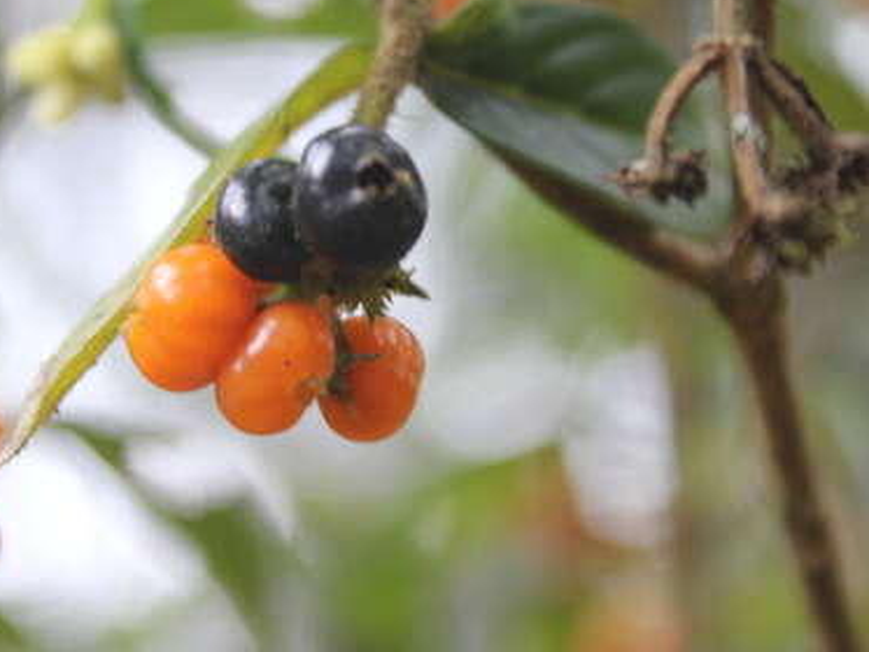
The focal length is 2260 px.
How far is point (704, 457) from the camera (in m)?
0.255
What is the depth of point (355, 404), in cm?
12.2
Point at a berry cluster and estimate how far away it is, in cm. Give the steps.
Location: (301, 313)
Edge pixels: (217, 404), (394, 143)
Span in the image = √((394 − 217)² + (404 − 143)²) = 315 px
Actual span ≈ 1.6 cm
Distance from the camera = focal length × actual span ÷ span in the image = 2260 × 1.6 ÷ 315 = 11.5 cm
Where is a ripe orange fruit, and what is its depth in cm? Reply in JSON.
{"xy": [189, 317], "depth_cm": 11.8}
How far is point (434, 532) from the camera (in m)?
0.250
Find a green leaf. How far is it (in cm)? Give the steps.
Location: (180, 234)
Edge pixels: (3, 457), (352, 47)
Span in the image = √((352 − 3)² + (457 − 47)²) = 538 px
Actual span ≈ 2.9 cm
Distance from the camera = focal length × actual span ÷ span in the image = 2260 × 2.9 ÷ 538 = 12.2 cm
